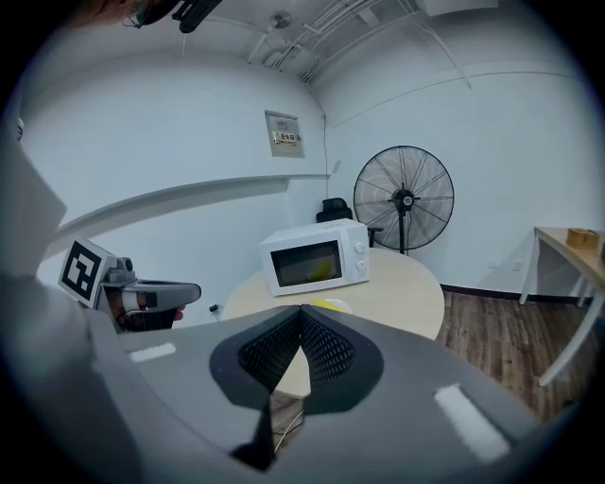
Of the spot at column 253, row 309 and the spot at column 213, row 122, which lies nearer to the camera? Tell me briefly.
The spot at column 253, row 309 is nearer the lens.
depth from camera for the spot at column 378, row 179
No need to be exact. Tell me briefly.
About 960 mm from the camera.
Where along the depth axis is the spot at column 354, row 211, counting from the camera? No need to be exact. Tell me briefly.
About 1103 mm.
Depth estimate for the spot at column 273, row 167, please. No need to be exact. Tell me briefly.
Roughly 1329 mm.
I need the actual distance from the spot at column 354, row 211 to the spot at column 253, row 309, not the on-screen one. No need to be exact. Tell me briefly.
Looks like 982 mm.
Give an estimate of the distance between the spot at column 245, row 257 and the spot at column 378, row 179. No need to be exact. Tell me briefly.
It comes to 1361 mm.
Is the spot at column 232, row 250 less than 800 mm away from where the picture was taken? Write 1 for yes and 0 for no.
0
